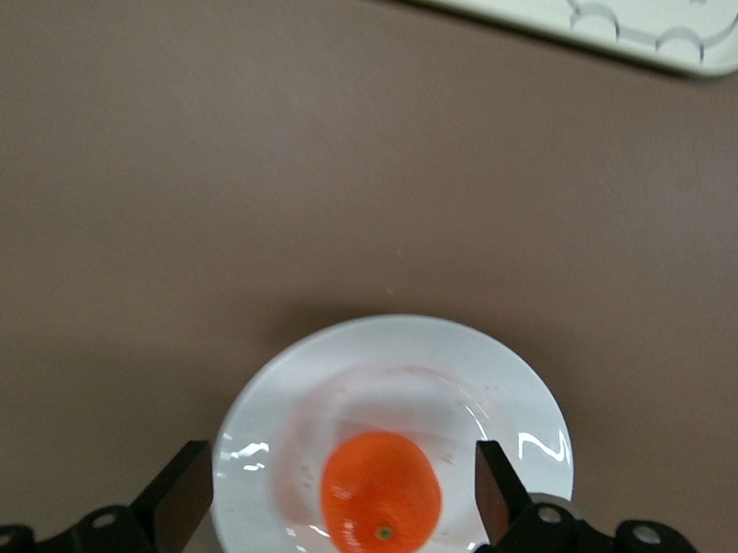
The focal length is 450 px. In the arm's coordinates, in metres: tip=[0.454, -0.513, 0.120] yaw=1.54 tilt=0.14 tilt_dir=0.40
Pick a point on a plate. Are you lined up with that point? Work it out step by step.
Plate: pixel (392, 351)
Going straight down, the gripper lands at: (344, 346)
Offset right in the picture ≈ 0.029 m
Offset up in the picture ≈ -0.006 m
Picture right, in the arm's axes = (cos(yaw), sin(yaw)) = (cos(1.54), sin(1.54)) = (0.031, 1.000)
Picture up, in the arm's axes = (-sin(yaw), cos(yaw)) = (-1.000, 0.031)
Move = offset right * picture right + offset up * picture up = 0.029 * (0.031, 1.000) + (-0.006) * (-1.000, 0.031) = (0.007, 0.029) m
New position = tip + move = (0.454, -0.513) + (0.007, 0.029) = (0.461, -0.484) m
Distance to move = sqrt(0.007^2 + 0.029^2) = 0.030 m
Lined up (within 0.02 m)? 0.030 >= 0.02, so no
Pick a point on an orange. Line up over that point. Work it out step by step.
Orange: pixel (381, 501)
Going straight down, the gripper lands at: (344, 346)
Offset right in the picture ≈ 0.017 m
Offset up in the picture ≈ -0.076 m
Picture right, in the arm's axes = (cos(yaw), sin(yaw)) = (cos(1.54), sin(1.54)) = (0.031, 1.000)
Picture up, in the arm's axes = (-sin(yaw), cos(yaw)) = (-1.000, 0.031)
Move = offset right * picture right + offset up * picture up = 0.017 * (0.031, 1.000) + (-0.076) * (-1.000, 0.031) = (0.077, 0.015) m
New position = tip + move = (0.454, -0.513) + (0.077, 0.015) = (0.531, -0.498) m
Distance to move = sqrt(0.077^2 + 0.015^2) = 0.078 m
Lined up before moving (within 0.02 m)? 0.078 >= 0.02, so no
